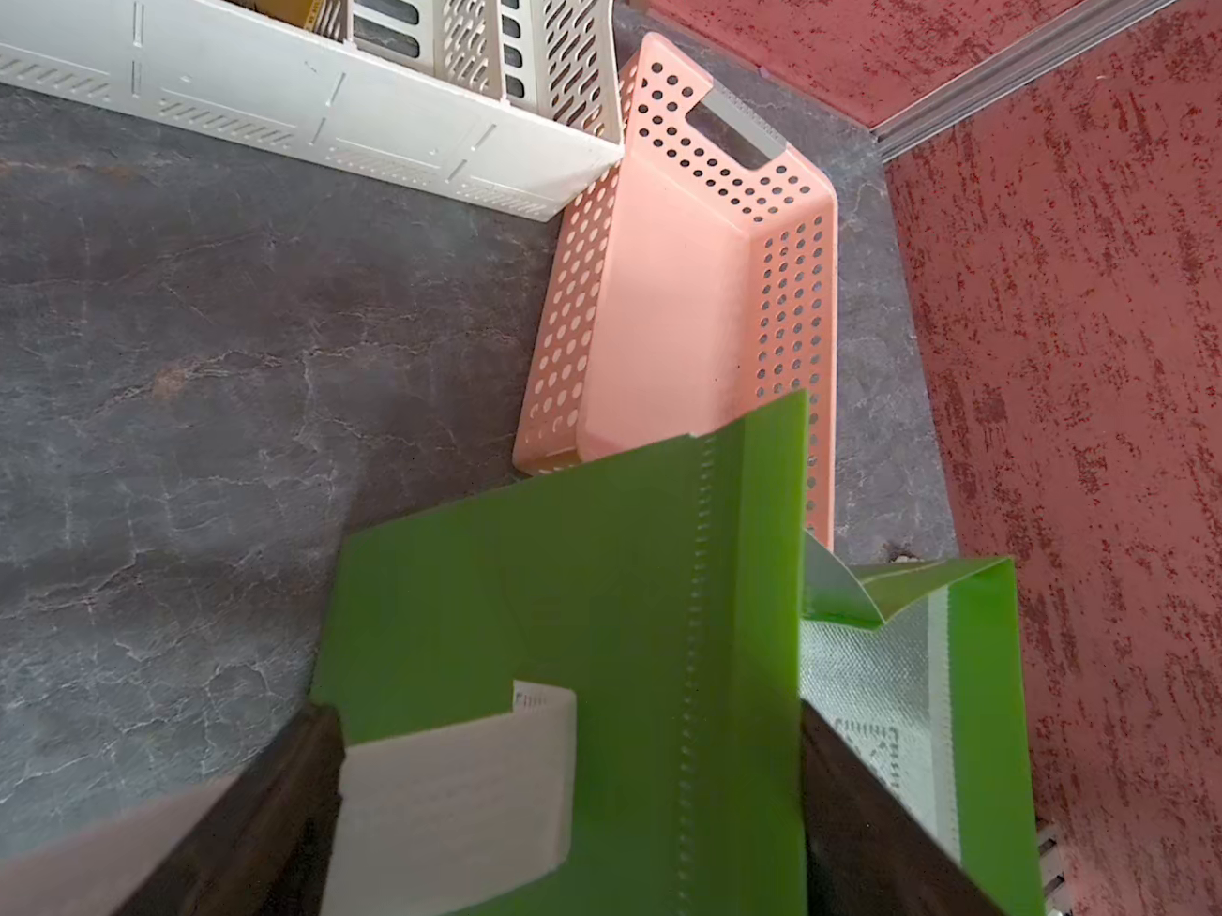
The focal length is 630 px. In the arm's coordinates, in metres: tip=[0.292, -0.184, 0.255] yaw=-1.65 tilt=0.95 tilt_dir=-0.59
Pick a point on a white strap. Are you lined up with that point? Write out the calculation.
White strap: at (458, 782)
Where the gripper would land if lowered straight down: (483, 711)
Error right in the image ≈ -0.005 m
Error up in the image ≈ -0.009 m
Image right, in the arm's axes = (cos(yaw), sin(yaw)) = (cos(-1.65), sin(-1.65)) = (-0.079, -0.997)
Image up, in the arm's axes = (-sin(yaw), cos(yaw)) = (0.997, -0.079)
Move = error right · image right + error up · image up = -0.005 · (-0.079, -0.997) + (-0.009) · (0.997, -0.079) = (-0.009, 0.006) m
Goal = tip + move = (0.292, -0.184) + (-0.009, 0.006) = (0.283, -0.178) m
Distance to move = √((-0.009)² + 0.006²) = 0.011 m
Lined up (within 0.02 m)? 0.011 < 0.02, so yes
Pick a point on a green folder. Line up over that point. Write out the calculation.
Green folder: at (633, 596)
Where the gripper would land if lowered straight down: (483, 711)
Error right in the image ≈ 0.032 m
Error up in the image ≈ 0.018 m
Image right, in the arm's axes = (cos(yaw), sin(yaw)) = (cos(-1.65), sin(-1.65)) = (-0.079, -0.997)
Image up, in the arm's axes = (-sin(yaw), cos(yaw)) = (0.997, -0.079)
Move = error right · image right + error up · image up = 0.032 · (-0.079, -0.997) + 0.018 · (0.997, -0.079) = (0.015, -0.033) m
Goal = tip + move = (0.292, -0.184) + (0.015, -0.033) = (0.307, -0.217) m
Distance to move = √(0.015² + (-0.033)²) = 0.036 m
Lined up to begin with (within 0.02 m)? 0.036 ≥ 0.02, so no
